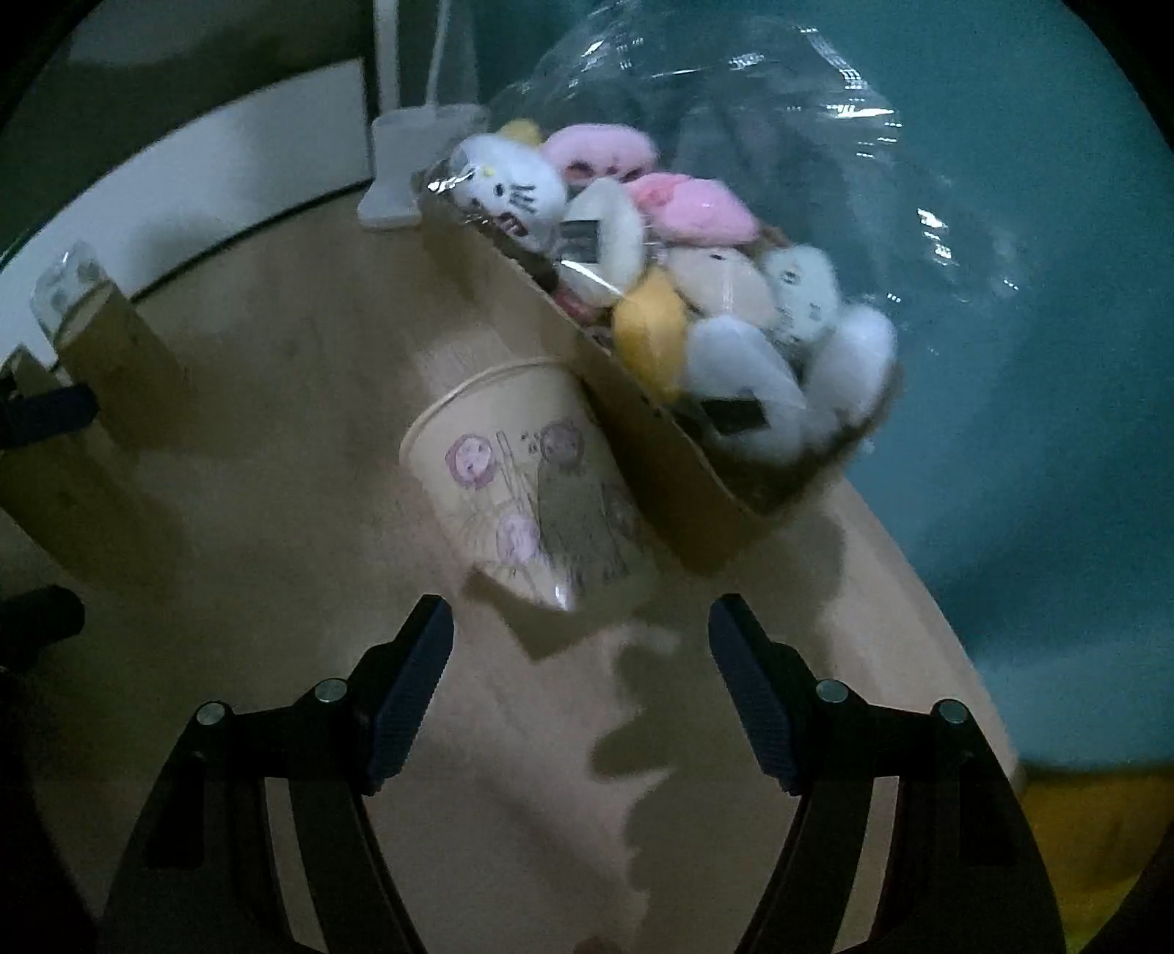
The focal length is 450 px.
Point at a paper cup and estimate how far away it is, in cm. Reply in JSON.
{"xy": [511, 459], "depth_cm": 13.2}
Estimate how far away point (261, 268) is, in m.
0.251
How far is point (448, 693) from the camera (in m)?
0.151
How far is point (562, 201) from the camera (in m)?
0.150
